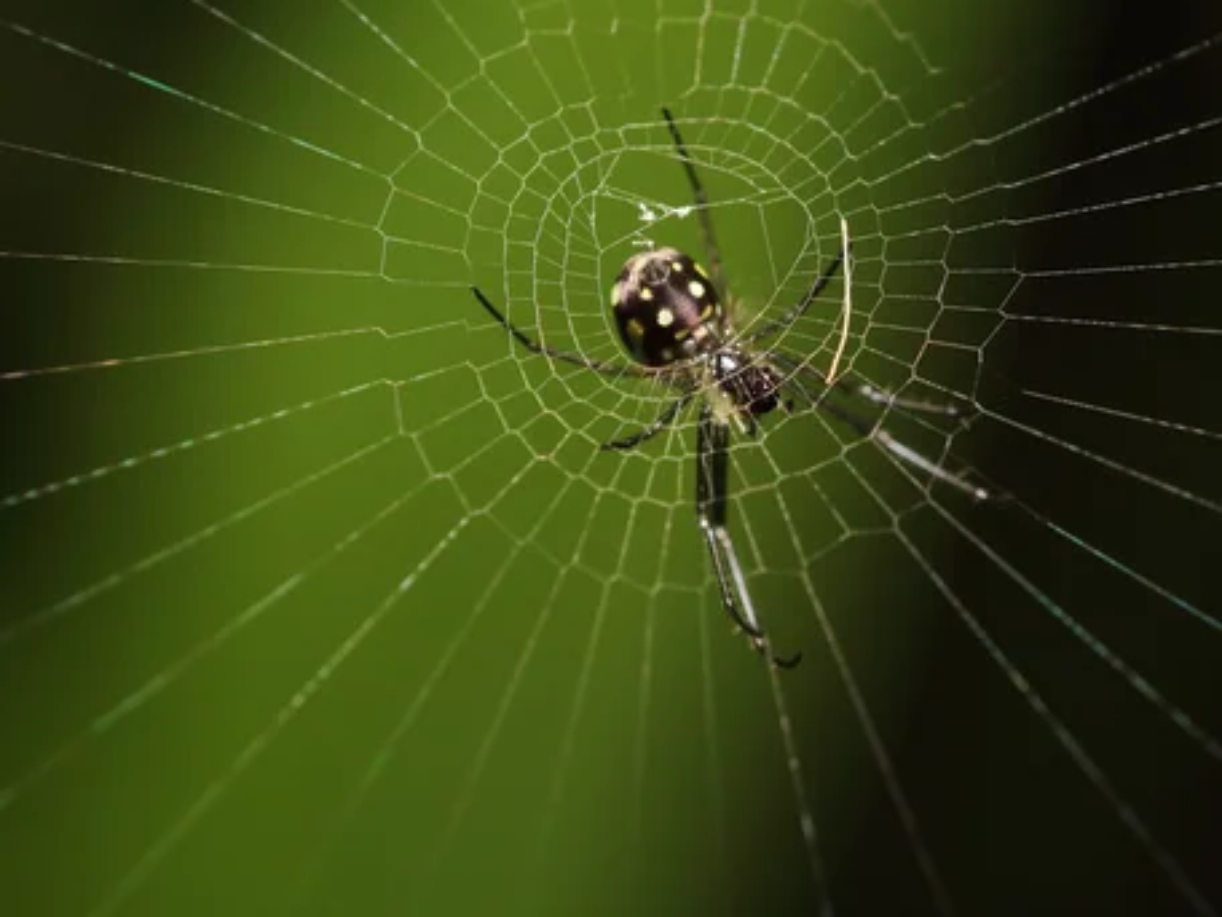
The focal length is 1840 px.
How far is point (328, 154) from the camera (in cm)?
6.7
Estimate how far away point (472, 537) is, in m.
0.07
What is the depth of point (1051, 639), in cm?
7.5
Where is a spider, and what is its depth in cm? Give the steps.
Location: (724, 382)
Endpoints: (665, 113), (799, 655)
Size in pixels = √((799 − 665)² + (655 − 113)²) = 558 px
Real size ≈ 2.6 cm
Depth = focal length × real size / size in pixels = 1840 × 2.6 / 558 = 8.6 cm
